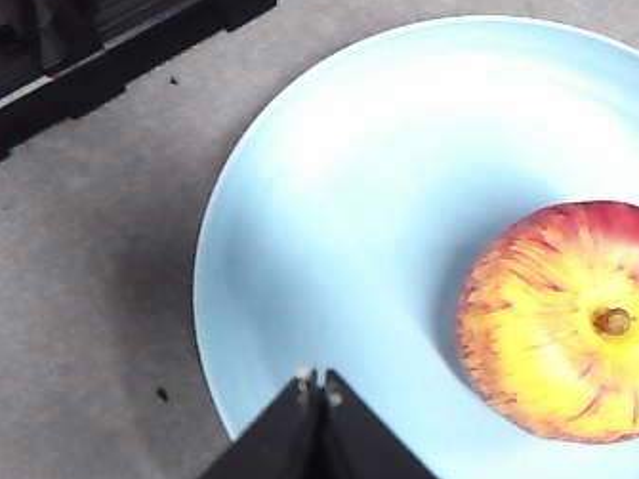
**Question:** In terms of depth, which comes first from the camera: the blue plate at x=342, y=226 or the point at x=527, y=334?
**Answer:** the point at x=527, y=334

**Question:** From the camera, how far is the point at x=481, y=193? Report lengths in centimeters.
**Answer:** about 31.4 cm

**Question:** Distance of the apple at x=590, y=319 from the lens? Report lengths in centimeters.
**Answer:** about 25.1 cm

